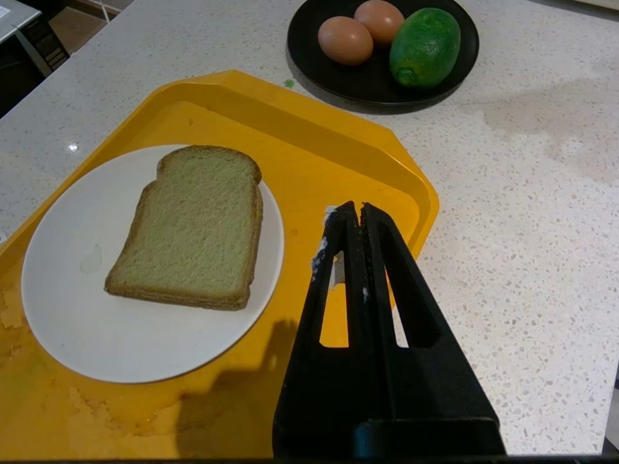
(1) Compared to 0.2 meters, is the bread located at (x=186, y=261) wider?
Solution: no
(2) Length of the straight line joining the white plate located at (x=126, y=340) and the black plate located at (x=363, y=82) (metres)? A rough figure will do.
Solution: They're about 0.33 meters apart.
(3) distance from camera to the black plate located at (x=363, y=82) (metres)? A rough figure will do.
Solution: Roughly 0.43 meters from the viewpoint.
